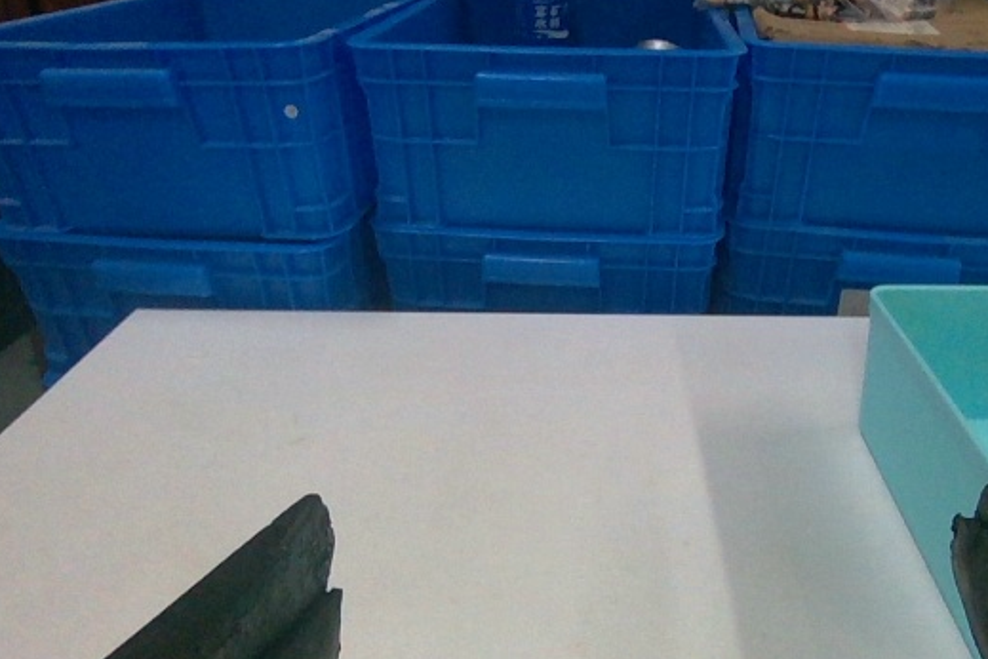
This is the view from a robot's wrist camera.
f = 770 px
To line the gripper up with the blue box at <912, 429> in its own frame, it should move 17.0 cm to the right and 19.0 cm down.
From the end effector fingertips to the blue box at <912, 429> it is 36.4 cm.
